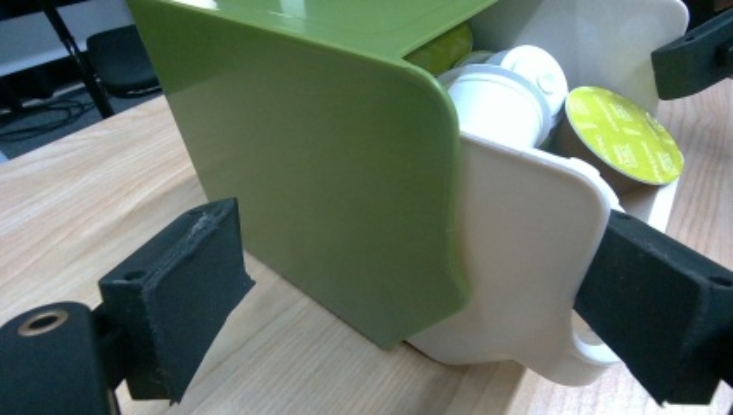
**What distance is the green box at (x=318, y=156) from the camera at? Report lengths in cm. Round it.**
11 centimeters

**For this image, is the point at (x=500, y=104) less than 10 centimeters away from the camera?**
No

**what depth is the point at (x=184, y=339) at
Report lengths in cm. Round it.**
7 centimeters

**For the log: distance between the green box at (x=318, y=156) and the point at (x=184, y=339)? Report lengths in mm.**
61 millimeters

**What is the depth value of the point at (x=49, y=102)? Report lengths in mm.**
1597 millimeters

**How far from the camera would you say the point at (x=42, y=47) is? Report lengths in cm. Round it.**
144 centimeters

